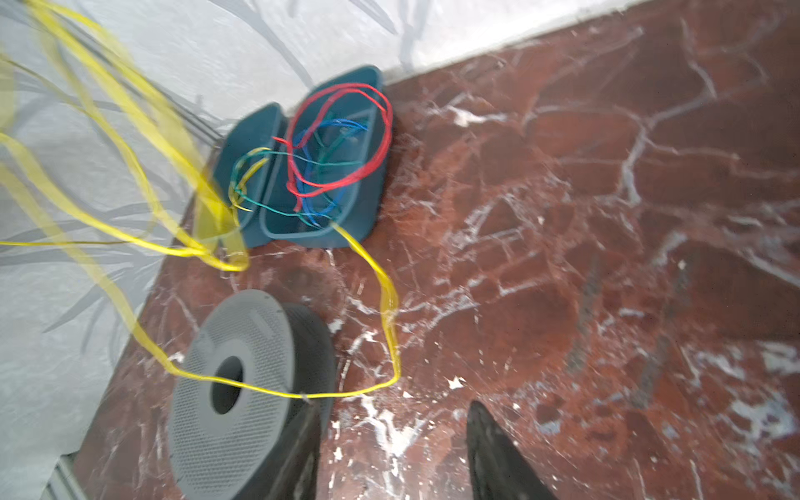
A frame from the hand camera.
Prompt: If an object at the centre and the grey spool seen at [262, 342] were listed from left to right, would the grey spool seen at [262, 342] be listed before or after the centre object?
Response: before

Prompt: Which direction in the picture, left or right, would the grey spool seen at [262, 342] travel if it were pushed directly away from the gripper?
Response: left

